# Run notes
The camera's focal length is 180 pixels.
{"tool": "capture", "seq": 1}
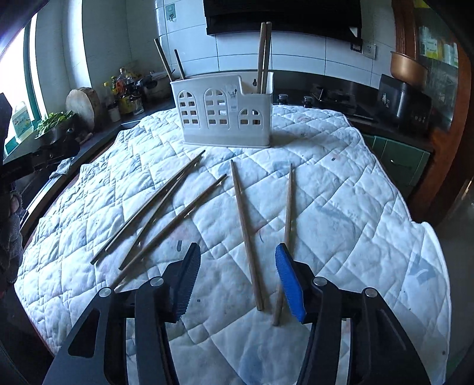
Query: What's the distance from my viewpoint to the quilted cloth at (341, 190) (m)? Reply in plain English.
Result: I'd say 0.243 m.
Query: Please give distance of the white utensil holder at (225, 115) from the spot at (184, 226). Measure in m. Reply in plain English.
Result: Roughly 0.215 m.
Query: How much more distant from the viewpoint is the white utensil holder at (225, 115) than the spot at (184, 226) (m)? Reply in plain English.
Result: It's 0.093 m farther away.
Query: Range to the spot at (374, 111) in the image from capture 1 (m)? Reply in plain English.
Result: Its depth is about 0.662 m.
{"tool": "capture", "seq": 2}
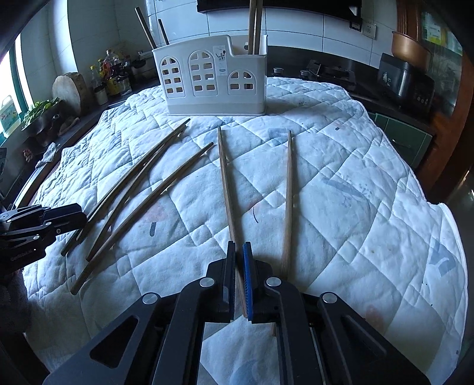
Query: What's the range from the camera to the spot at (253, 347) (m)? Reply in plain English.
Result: Depth: 0.089 m.
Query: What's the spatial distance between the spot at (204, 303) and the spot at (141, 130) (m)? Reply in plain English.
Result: Best guess: 0.329 m.
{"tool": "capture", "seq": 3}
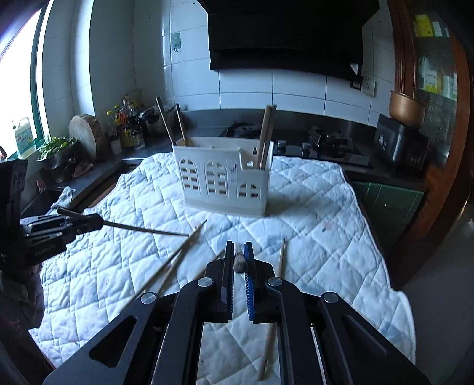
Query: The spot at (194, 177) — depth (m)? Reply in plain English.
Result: Approximately 0.360 m.
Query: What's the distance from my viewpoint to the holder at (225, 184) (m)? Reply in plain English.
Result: Its depth is about 0.347 m.
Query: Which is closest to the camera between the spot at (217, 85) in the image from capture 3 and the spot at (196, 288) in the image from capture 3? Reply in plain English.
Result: The spot at (196, 288) in the image from capture 3, it seems.
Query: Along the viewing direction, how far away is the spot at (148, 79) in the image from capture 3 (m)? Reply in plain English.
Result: 0.981 m.
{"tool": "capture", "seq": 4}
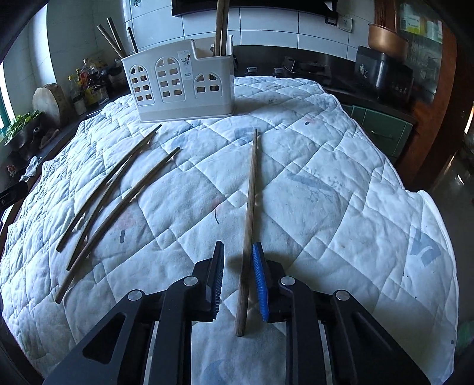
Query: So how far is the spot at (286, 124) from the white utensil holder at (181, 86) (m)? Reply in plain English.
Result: About 0.180 m apart.
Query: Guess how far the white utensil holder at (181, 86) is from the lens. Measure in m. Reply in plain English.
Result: Around 0.243 m.
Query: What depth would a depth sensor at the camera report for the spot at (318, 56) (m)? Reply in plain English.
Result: I'd estimate 0.732 m.
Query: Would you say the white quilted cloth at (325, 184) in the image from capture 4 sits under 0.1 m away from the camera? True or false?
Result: false
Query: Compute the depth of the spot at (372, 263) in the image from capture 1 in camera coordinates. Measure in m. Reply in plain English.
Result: Roughly 0.154 m.
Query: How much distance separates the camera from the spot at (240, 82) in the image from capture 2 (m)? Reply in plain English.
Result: I'd estimate 0.241 m.
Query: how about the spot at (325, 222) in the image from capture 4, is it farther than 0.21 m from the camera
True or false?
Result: false
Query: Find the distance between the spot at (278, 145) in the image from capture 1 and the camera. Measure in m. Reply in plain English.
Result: It's about 0.347 m away.
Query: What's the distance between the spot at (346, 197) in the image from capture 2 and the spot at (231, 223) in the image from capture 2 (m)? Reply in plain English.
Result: Straight line: 0.118 m.
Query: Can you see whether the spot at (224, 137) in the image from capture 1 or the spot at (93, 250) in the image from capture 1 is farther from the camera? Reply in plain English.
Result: My answer is the spot at (224, 137) in the image from capture 1.
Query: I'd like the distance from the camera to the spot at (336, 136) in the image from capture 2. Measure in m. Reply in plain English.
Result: Looks like 0.235 m.
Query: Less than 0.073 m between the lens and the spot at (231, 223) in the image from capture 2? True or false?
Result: false
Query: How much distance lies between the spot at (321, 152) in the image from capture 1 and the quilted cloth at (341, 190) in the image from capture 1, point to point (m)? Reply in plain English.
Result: 0.109 m or so.
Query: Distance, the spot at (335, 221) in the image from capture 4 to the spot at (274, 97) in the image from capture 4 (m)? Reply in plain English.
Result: Just about 0.316 m.
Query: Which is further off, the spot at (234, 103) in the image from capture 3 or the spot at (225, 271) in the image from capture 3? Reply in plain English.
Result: The spot at (234, 103) in the image from capture 3.
